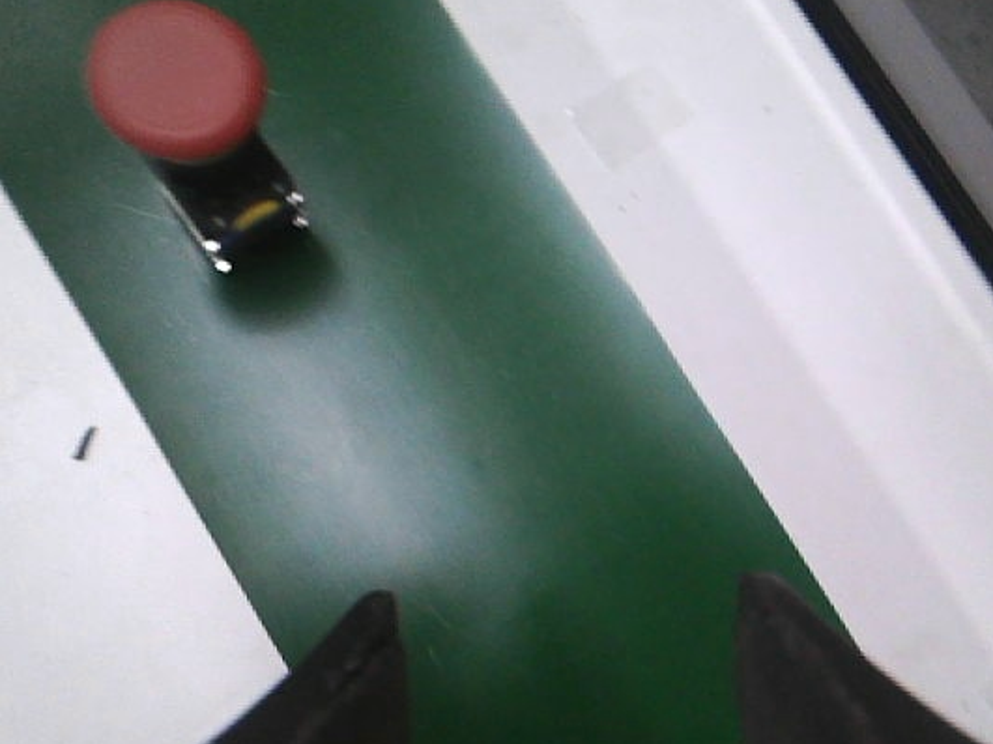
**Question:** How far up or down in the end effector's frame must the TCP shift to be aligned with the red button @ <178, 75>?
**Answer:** Up 6.7 centimeters.

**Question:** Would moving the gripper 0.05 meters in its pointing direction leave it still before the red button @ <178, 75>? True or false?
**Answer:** True.

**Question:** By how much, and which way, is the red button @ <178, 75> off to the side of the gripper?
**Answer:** Left 7.7 centimeters.

